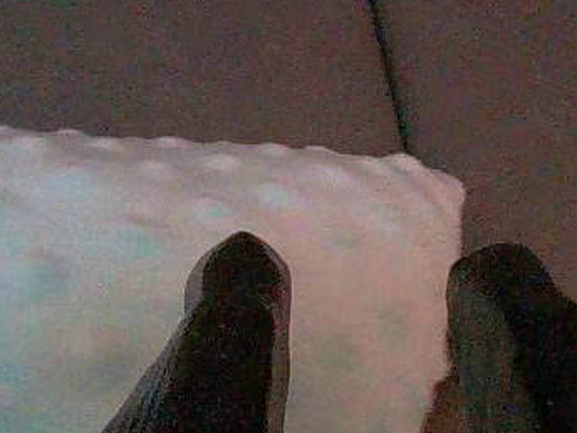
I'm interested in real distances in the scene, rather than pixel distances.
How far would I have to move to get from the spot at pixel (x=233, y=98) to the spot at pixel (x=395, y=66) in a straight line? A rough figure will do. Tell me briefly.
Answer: Straight line: 82 millimeters.
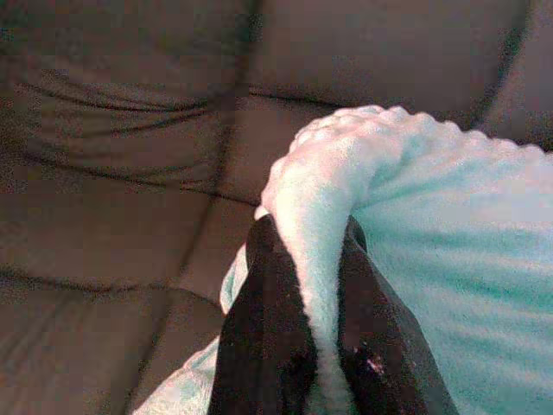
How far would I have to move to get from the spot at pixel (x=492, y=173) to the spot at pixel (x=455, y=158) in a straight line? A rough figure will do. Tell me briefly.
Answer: Straight line: 16 millimeters.
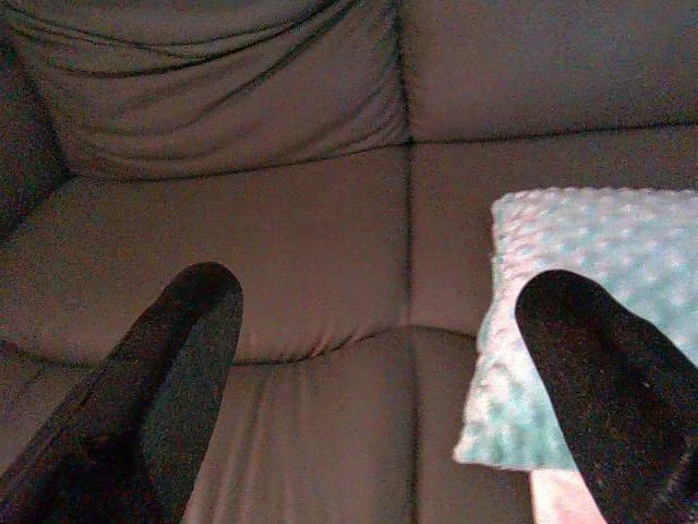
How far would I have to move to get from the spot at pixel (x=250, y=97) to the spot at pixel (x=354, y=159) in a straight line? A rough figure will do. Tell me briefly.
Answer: Straight line: 154 millimeters.
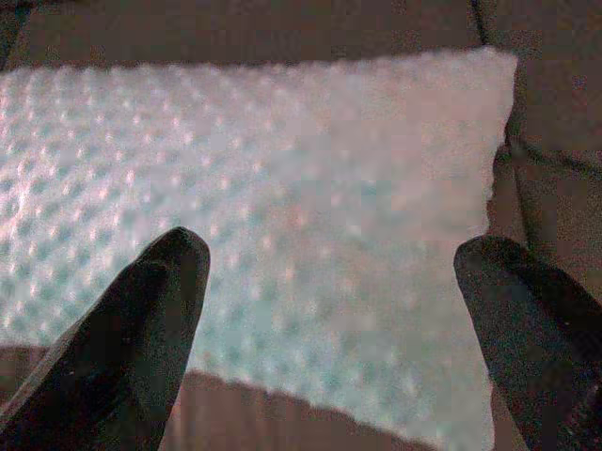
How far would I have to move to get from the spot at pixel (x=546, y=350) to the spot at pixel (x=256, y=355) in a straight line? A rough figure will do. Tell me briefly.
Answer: Straight line: 101 millimeters.
